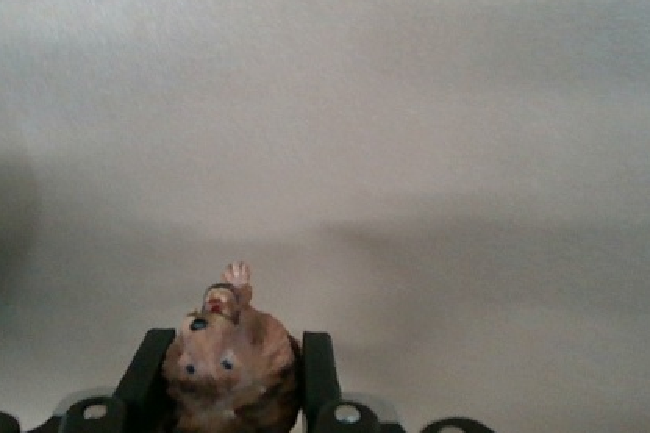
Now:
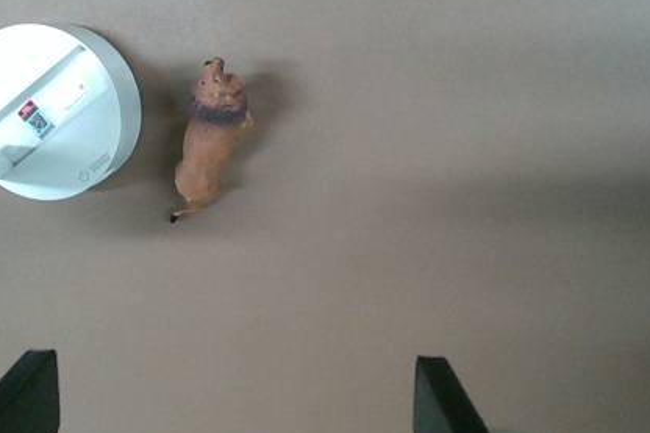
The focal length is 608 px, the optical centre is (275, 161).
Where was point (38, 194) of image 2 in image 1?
out of view
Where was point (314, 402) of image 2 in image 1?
out of view
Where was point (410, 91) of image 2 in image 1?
[340, 212]
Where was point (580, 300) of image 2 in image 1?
out of view
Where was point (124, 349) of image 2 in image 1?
out of view
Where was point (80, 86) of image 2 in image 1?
out of view
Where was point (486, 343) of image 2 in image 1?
out of view
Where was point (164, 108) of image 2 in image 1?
out of view
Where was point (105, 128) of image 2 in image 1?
out of view
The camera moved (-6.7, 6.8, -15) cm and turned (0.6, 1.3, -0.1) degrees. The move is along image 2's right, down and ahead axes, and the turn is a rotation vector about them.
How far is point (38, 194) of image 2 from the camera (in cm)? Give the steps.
Same point in image 1: out of view, so can't triangulate
Depth by eye ≈ 40.7 cm
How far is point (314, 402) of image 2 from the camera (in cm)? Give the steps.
Same point in image 1: out of view, so can't triangulate
Depth by eye ≈ 45.4 cm
